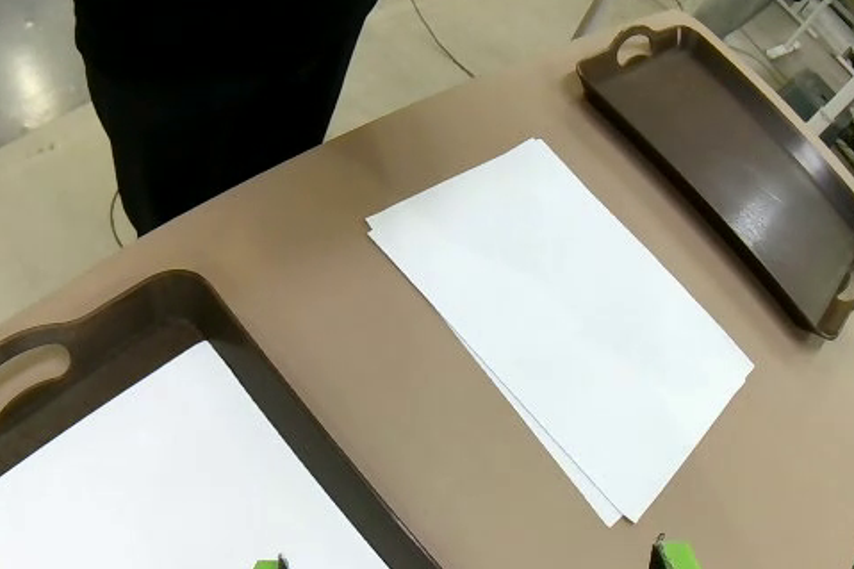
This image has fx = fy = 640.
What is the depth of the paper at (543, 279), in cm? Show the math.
Real span ~ 29.8 cm
Edge pixels: (459, 176), (687, 453)
Span in pixels = sqrt((687 - 459)**2 + (453 - 176)**2) = 359 px
Distance from the camera = focal length * real span / span in pixels = 640 * 29.8 / 359 = 53.1 cm
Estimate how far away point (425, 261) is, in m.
0.49
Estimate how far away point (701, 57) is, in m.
0.73
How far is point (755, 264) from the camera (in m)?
0.58
